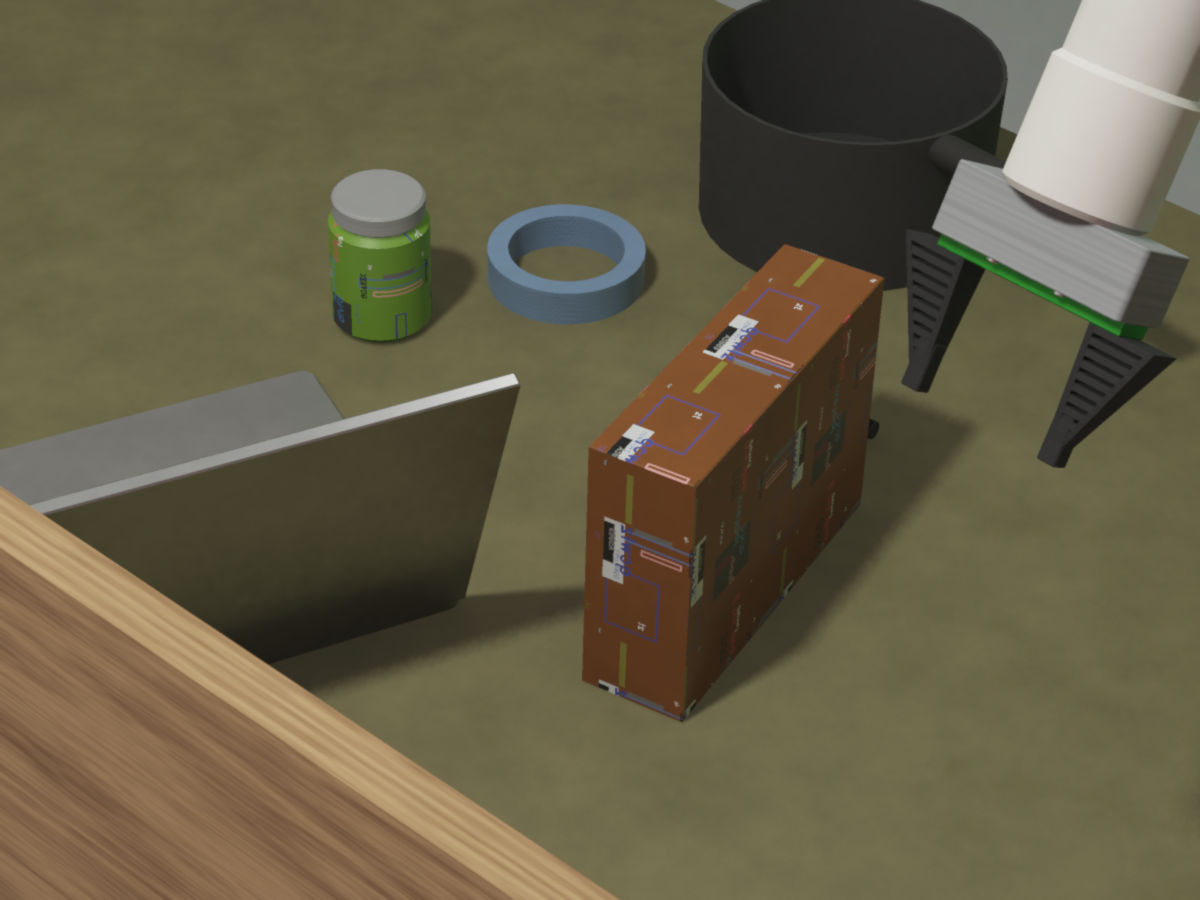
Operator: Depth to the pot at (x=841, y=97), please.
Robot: 6.4 ft
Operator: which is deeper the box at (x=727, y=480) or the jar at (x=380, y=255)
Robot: the jar
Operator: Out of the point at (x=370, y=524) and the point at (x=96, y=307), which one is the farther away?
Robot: the point at (x=96, y=307)
